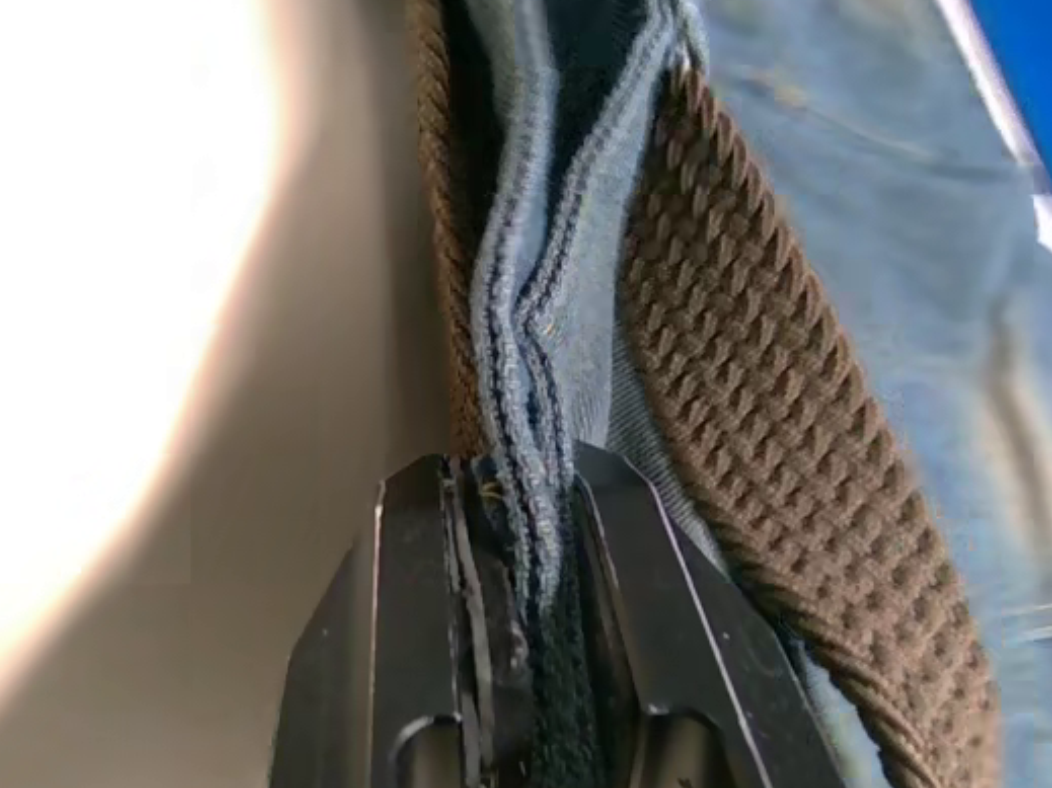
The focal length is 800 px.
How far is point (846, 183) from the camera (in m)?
0.213
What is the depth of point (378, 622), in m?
0.063
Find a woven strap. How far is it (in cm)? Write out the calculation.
Location: (785, 456)
Edges: (718, 537), (898, 450)
Size in pixels = √((898 − 718)² + (537 − 450)²) = 200 px
Physical size ≈ 3.1 cm
Distance from the camera = focal length × physical size / size in pixels = 800 × 3.1 / 200 = 12.4 cm
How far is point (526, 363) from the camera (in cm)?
7.7
